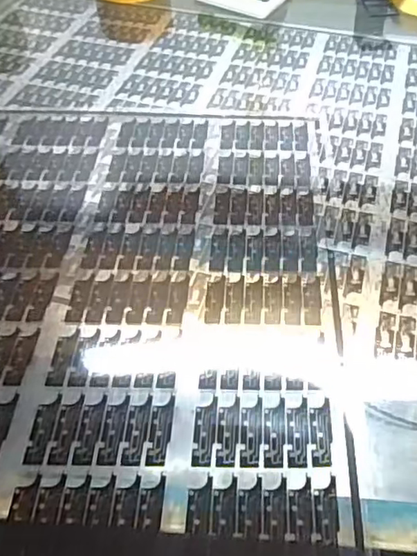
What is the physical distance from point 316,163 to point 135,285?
0.600 feet

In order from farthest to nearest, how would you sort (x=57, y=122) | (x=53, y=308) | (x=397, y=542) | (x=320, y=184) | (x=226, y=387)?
(x=57, y=122) > (x=320, y=184) > (x=53, y=308) > (x=226, y=387) > (x=397, y=542)

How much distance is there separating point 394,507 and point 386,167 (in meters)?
0.26

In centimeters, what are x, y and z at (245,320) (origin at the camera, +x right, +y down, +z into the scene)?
(2.5, 2.7, 35.7)

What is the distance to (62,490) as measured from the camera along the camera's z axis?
30.6cm

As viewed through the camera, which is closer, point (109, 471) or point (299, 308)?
point (109, 471)

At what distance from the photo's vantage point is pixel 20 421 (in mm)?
328

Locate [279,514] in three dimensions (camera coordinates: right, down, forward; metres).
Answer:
(0.037, 0.119, 0.289)

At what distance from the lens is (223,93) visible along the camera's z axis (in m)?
0.51

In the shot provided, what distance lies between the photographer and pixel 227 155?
0.46 metres

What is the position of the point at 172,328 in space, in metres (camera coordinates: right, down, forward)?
(-0.022, 0.031, 0.359)

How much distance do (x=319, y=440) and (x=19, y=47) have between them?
49.9cm

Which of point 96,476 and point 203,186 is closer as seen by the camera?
point 96,476

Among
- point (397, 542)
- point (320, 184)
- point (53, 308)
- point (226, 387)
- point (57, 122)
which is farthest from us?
point (57, 122)

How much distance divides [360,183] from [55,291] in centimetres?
24.3

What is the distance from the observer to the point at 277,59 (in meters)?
0.54

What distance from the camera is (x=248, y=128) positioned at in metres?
0.48

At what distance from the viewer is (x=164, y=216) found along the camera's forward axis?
41.8 centimetres

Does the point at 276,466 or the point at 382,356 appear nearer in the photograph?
the point at 276,466

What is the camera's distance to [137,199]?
42.9cm

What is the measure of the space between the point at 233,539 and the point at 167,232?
0.676 ft

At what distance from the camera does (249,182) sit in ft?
1.43

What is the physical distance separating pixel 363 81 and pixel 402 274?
0.24 m
